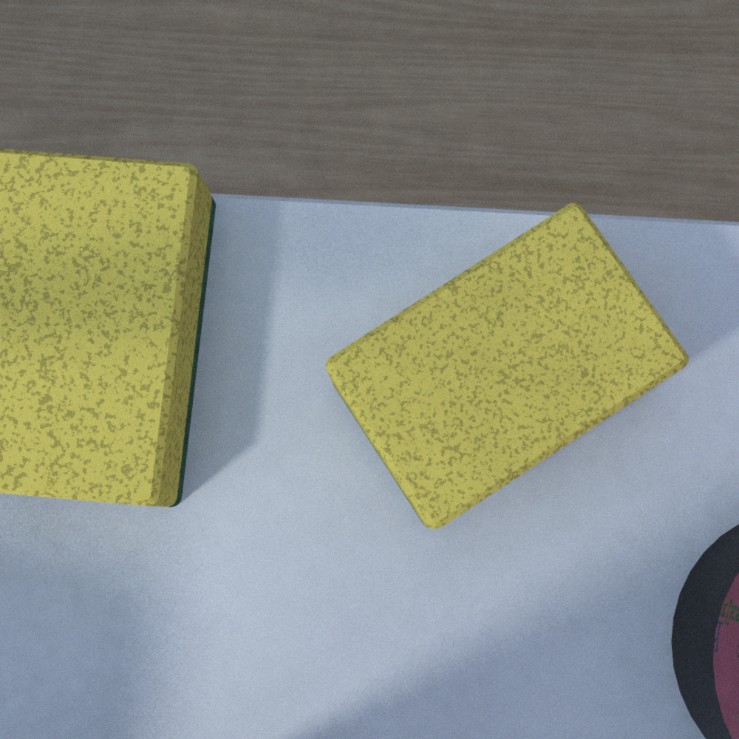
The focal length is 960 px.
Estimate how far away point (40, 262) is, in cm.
29.1
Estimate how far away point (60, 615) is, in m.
0.31
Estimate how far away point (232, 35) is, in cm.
105.0
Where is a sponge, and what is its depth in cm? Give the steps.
Position in the image: (505, 365)
Endpoints: (375, 448), (633, 279)
Apparent size = √((633 − 375)² + (448 − 279)²) = 308 px
Real size ≈ 9.1 cm
Distance from the camera = focal length × real size ÷ apparent size = 960 × 9.1 ÷ 308 = 28.4 cm
